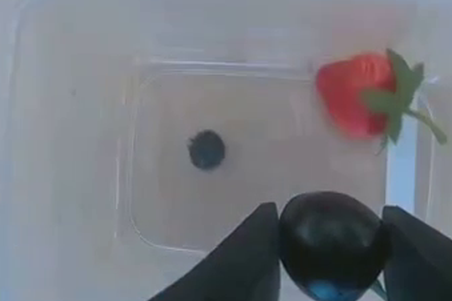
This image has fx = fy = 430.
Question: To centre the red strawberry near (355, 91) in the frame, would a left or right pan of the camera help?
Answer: right

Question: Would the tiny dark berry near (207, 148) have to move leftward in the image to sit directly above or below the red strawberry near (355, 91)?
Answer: no

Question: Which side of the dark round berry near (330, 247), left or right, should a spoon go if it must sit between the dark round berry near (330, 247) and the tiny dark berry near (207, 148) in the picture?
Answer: left

